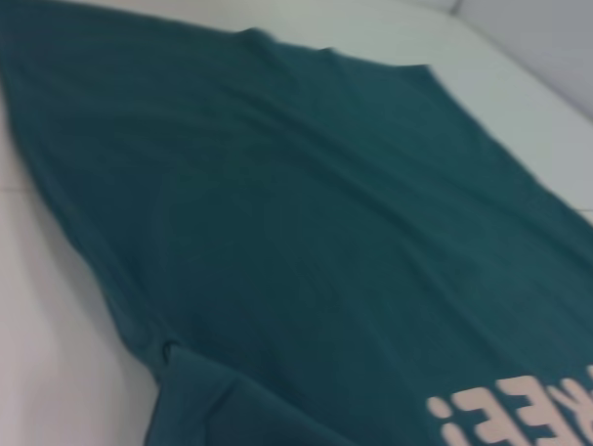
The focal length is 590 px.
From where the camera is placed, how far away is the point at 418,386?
0.33m

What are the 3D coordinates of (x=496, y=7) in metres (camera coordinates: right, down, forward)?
(0.361, -0.389, 1.085)

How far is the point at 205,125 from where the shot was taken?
47.1cm

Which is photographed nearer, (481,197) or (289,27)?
(481,197)

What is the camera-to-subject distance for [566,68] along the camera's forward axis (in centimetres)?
98.2

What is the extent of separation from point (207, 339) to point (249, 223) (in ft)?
0.36

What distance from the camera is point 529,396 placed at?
0.36 metres

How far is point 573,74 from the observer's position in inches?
38.23

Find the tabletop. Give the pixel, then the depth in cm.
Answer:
(38,357), 26.3 cm

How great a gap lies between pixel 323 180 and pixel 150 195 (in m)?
0.15

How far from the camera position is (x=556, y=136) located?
31.77 inches

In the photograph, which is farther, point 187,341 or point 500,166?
point 500,166

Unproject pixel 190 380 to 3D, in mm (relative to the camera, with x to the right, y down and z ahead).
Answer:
(-46, 69, 260)

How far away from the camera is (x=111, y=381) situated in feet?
0.88

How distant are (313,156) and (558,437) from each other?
27.4 centimetres

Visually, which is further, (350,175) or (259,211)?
(350,175)

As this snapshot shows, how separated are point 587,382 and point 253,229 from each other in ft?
0.80

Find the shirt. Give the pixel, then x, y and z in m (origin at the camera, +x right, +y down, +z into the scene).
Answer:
(302, 231), at (0.004, 0.006, 0.409)

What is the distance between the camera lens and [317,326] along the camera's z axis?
0.34m
